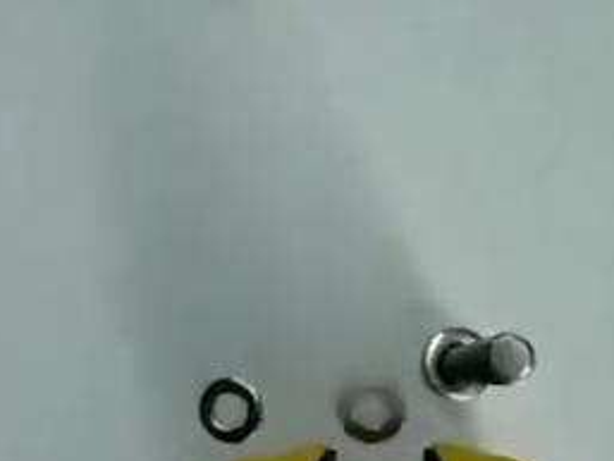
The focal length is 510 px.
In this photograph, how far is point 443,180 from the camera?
0.492 ft

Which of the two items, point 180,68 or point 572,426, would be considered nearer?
point 572,426

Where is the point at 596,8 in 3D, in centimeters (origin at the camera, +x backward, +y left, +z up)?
(-16.3, -11.3, 8.9)

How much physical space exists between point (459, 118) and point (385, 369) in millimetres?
82

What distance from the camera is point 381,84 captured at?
0.162 metres

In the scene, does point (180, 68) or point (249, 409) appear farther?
point (180, 68)

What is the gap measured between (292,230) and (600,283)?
0.314 ft

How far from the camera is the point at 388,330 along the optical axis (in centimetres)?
13.9

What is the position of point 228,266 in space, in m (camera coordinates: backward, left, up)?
(-0.150, 0.024, -0.011)

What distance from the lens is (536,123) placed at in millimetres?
152

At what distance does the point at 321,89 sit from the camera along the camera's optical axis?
0.537 feet

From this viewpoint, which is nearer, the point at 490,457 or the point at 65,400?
the point at 490,457

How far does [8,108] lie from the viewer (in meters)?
0.181

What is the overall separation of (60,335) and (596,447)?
17.0 centimetres

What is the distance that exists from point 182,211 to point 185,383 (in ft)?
0.174

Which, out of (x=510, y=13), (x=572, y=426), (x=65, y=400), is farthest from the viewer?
(x=510, y=13)

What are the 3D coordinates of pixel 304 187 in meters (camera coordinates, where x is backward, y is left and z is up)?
(-0.154, 0.001, 0.013)

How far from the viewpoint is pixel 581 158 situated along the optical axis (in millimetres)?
146

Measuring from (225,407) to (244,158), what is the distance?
0.077 meters

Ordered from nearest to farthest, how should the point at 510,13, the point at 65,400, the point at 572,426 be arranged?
the point at 572,426 → the point at 65,400 → the point at 510,13

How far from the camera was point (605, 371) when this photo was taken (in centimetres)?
12.7

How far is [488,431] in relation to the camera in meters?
0.127
